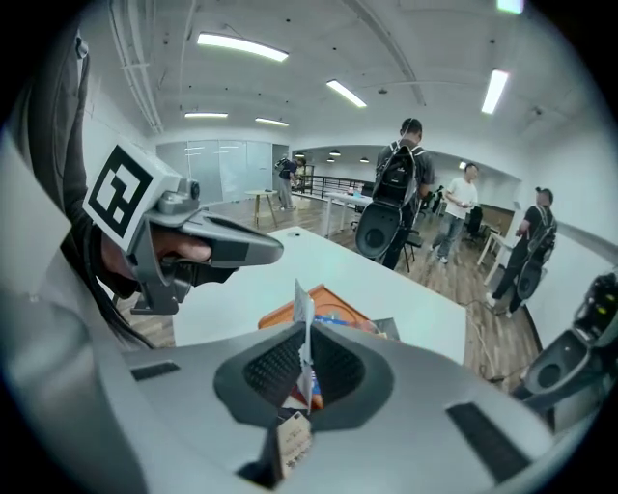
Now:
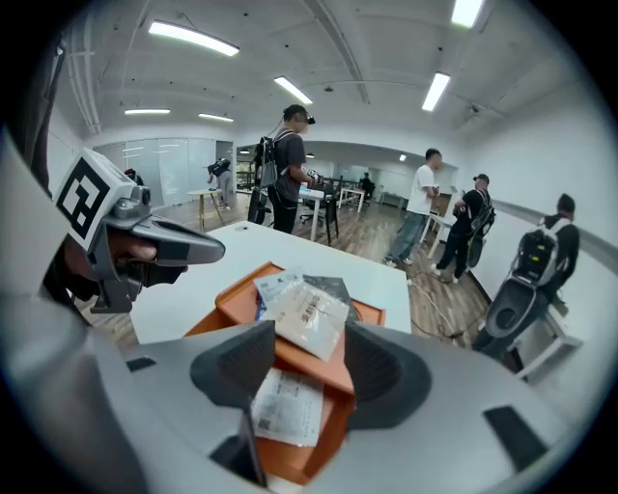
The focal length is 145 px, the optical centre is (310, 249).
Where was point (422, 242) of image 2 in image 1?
[480, 265]
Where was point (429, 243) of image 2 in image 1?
[487, 267]
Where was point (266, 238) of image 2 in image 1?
[318, 249]
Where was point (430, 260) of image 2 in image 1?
[486, 287]
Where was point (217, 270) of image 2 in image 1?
[266, 280]
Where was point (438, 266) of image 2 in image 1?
[494, 296]
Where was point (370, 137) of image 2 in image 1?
[428, 142]
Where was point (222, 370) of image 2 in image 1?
on the gripper
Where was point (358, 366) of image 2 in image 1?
on the gripper
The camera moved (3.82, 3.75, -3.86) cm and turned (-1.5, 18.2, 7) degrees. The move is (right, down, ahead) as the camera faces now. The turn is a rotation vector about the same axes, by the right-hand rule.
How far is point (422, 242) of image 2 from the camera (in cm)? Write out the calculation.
Same point in image 1: (480, 265)
Lens distortion: too large to triangulate
Estimated depth ≈ 300.5 cm
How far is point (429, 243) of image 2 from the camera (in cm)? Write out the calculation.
Same point in image 1: (487, 267)
Lens distortion: too large to triangulate
Estimated depth ≈ 302.5 cm
